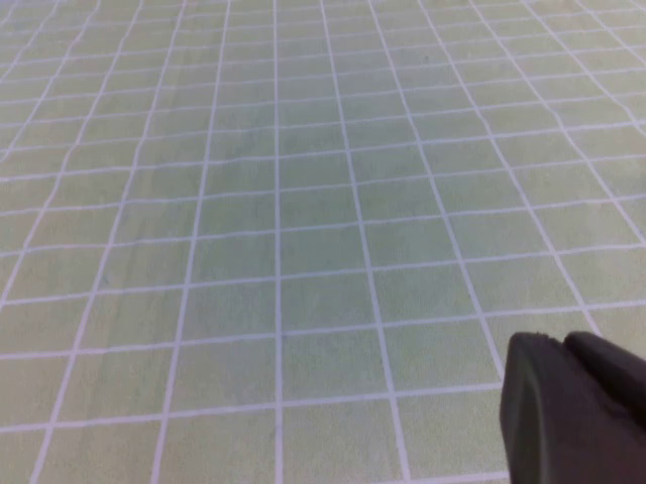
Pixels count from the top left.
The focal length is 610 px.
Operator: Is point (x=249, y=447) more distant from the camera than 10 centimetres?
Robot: Yep
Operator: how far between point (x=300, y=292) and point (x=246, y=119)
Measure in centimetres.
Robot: 20.6
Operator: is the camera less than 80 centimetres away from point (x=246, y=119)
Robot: Yep
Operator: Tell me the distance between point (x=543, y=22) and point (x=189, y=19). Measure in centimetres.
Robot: 36.5
